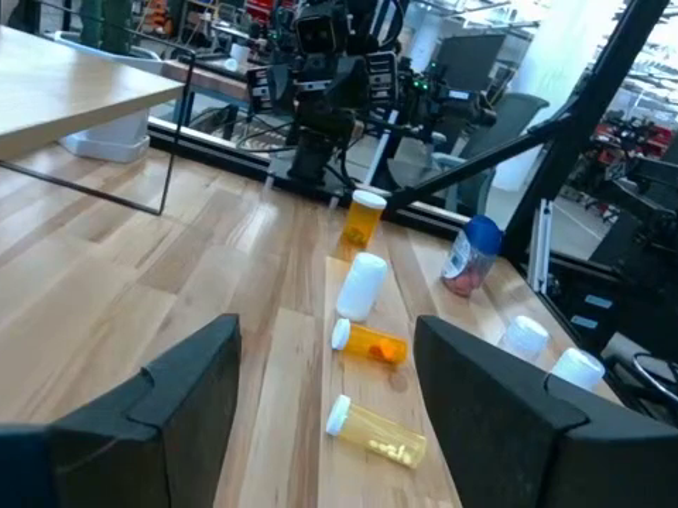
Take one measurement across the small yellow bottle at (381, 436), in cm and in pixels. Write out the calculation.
Actual span ≈ 7.0 cm
Opposite edges: (330, 411), (421, 456)
Span in pixels = √((421 − 330)² + (456 − 411)²) = 102 px
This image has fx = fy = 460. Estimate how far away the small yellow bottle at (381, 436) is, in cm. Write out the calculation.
Distance from the camera = focal length × actual span ÷ span in pixels = 460 × 7.0 ÷ 102 = 31.6 cm
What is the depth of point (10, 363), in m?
0.284
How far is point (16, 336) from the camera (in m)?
0.304
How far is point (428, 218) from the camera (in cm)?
77.6
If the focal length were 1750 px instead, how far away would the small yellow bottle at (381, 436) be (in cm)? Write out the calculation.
Distance from the camera = focal length × actual span ÷ span in pixels = 1750 × 7.0 ÷ 102 = 120.1 cm
